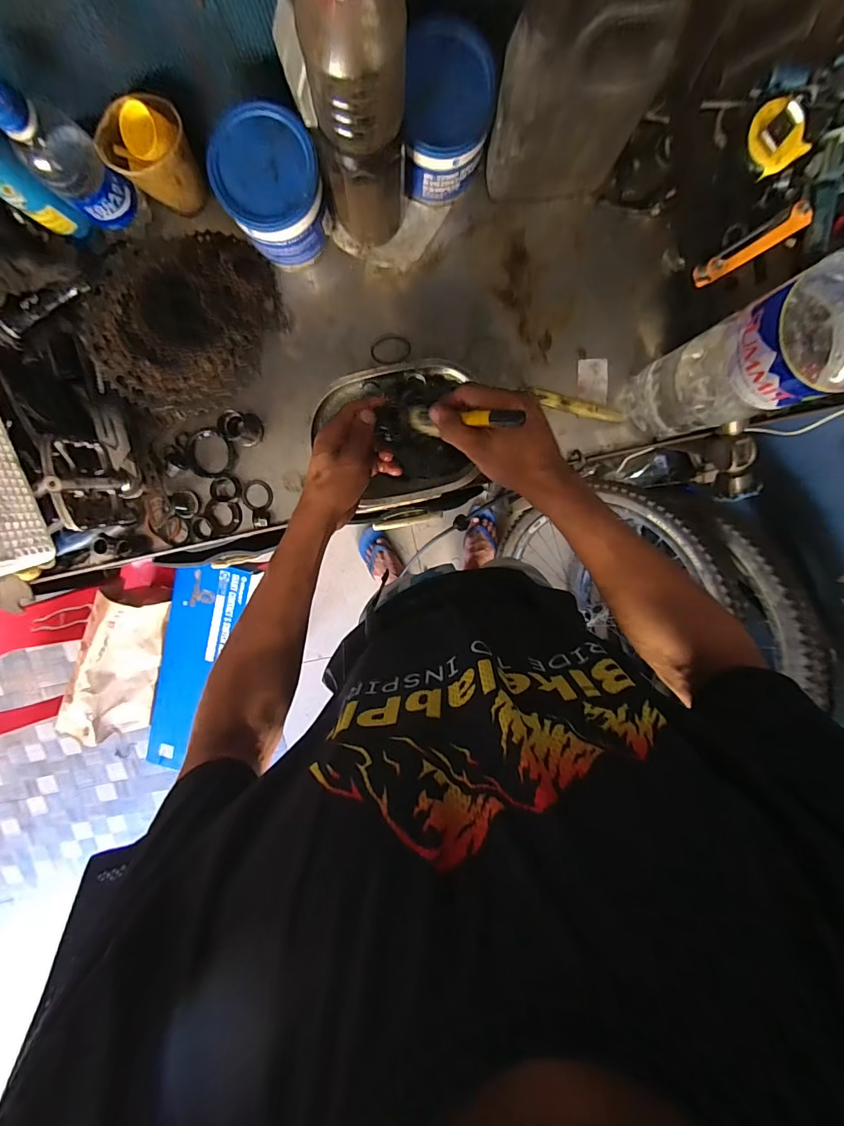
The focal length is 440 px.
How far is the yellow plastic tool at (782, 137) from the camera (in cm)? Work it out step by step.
Opposite edges: (778, 97), (778, 175)
True size across the line of sight ≈ 7.6 cm
Size in the image = 175 - 97 = 78 px
Distance = focal length * true size / size in the image = 440 * 7.6 / 78 = 42.9 cm
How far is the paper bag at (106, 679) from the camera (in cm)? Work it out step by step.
Opposite edges: (120, 602), (93, 747)
True size across the line of sight ≈ 31.1 cm
Size in the image = sqrt((120 - 93)^2 + (747 - 602)^2) = 147 px
Distance = focal length * true size / size in the image = 440 * 31.1 / 147 = 93.1 cm
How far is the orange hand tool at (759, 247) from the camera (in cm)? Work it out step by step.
Opposite edges: (694, 286), (812, 208)
True size across the line of sight ≈ 14.2 cm
Size in the image = sqrt((812 - 694)^2 + (286 - 208)^2) = 141 px
Distance = focal length * true size / size in the image = 440 * 14.2 / 141 = 44.3 cm
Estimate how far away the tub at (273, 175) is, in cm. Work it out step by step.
Opposite edges: (250, 101), (284, 268)
True size across the line of sight ≈ 17.7 cm
Size in the image = sqrt((284 - 250)^2 + (268 - 101)^2) = 170 px
Distance = focal length * true size / size in the image = 440 * 17.7 / 170 = 45.8 cm
